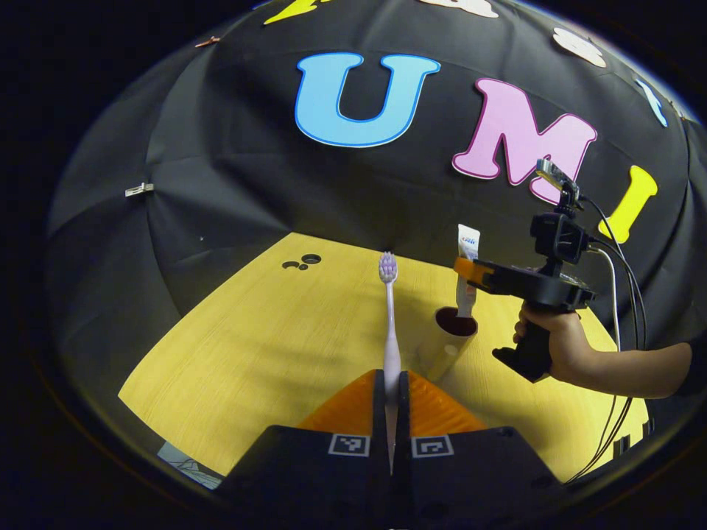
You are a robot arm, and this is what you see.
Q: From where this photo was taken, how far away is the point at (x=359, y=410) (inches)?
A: The depth is 3.6 in.
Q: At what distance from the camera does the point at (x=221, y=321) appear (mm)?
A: 377 mm or so.
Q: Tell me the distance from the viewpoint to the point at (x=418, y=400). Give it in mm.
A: About 97 mm from the camera.
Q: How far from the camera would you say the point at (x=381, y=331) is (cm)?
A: Around 41.5 cm.
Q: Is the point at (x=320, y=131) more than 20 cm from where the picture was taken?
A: yep
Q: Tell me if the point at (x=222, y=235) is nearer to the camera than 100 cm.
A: yep
